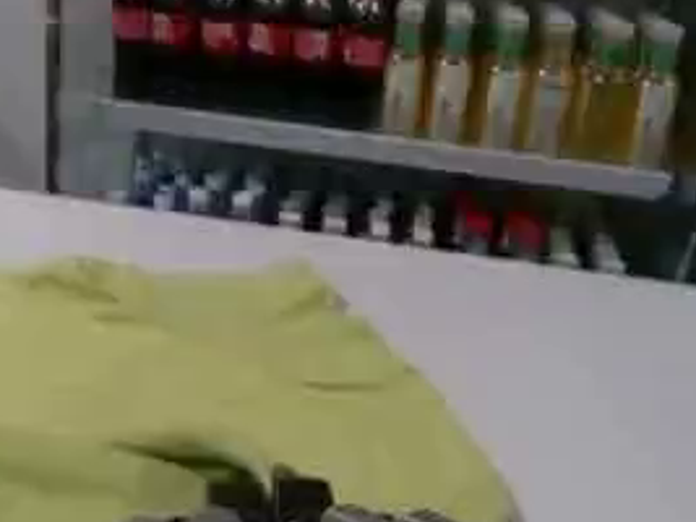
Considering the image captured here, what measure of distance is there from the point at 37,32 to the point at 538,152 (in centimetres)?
120.6

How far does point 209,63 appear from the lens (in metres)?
1.382

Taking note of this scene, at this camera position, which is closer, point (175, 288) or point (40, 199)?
point (175, 288)

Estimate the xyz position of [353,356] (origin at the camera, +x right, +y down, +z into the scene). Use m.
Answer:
(0.002, 0.049, 0.448)

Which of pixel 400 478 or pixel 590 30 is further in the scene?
pixel 590 30

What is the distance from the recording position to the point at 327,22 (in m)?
1.321

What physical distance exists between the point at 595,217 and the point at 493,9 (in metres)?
0.406

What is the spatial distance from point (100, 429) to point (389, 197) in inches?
49.16

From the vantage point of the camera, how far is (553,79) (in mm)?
1310

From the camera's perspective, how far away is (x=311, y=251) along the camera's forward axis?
0.604 m

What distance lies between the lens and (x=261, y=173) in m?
1.561

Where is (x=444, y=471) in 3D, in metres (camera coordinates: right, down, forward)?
(0.039, 0.086, 0.355)

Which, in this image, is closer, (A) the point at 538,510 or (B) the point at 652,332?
(A) the point at 538,510

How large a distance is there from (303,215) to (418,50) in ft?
1.063

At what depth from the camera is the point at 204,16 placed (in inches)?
52.61

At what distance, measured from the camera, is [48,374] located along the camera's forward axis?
382 mm

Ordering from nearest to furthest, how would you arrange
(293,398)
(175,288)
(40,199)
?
(293,398)
(175,288)
(40,199)

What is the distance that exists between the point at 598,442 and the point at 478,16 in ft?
3.428

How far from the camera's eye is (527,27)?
4.288 ft

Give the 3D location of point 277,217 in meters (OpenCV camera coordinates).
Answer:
(-0.121, -0.071, 1.451)

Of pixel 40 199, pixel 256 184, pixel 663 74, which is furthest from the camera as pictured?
pixel 256 184

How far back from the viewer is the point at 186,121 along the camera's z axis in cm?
134.3

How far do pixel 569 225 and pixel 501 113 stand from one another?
0.942 feet
